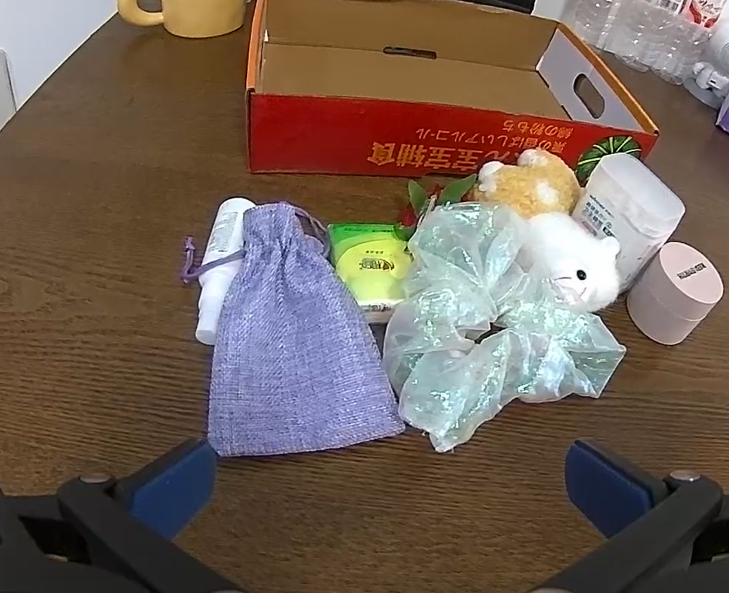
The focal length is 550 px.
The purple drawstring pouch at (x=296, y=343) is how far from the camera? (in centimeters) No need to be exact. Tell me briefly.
Around 29 cm.
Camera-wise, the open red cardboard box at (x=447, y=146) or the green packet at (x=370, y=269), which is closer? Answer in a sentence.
The green packet is closest.
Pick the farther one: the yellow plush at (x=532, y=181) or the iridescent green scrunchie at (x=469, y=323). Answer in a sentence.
The yellow plush is further.
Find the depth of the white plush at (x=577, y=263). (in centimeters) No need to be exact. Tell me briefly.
Roughly 32 cm from the viewpoint.
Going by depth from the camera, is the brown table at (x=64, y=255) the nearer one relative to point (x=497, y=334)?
no
